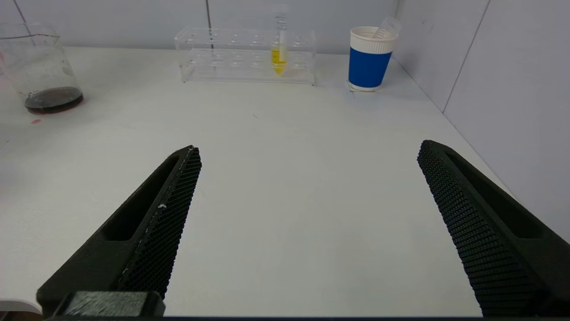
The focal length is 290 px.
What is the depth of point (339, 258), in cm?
24.5
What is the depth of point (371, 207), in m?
0.29
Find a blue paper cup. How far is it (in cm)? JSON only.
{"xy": [371, 49], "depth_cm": 45.3}
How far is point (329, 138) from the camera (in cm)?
38.7
